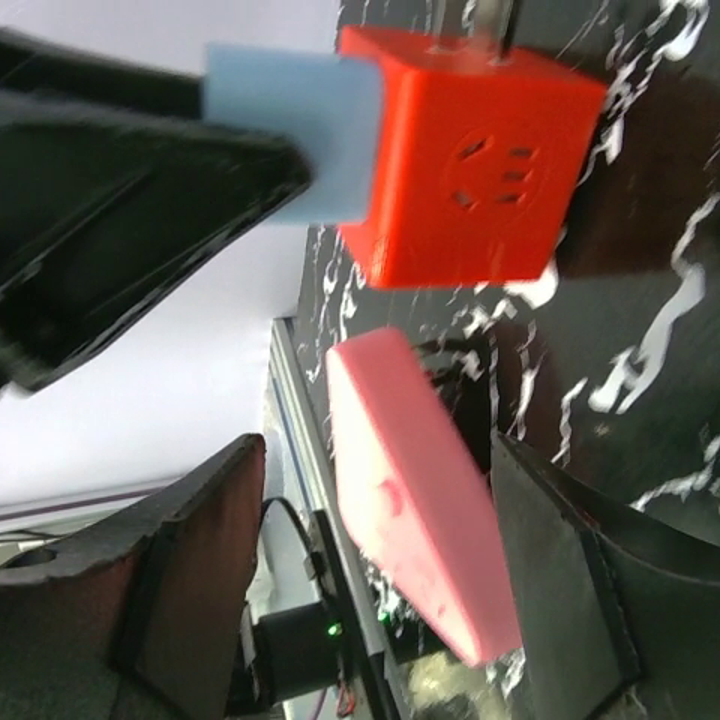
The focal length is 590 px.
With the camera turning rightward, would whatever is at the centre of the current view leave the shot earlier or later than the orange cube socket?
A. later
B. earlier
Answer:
B. earlier
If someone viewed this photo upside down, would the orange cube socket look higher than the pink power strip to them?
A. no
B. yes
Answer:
A. no
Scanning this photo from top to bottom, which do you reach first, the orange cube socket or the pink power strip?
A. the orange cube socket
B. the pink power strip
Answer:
A. the orange cube socket
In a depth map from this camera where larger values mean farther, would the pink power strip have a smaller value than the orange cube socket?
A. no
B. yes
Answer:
A. no
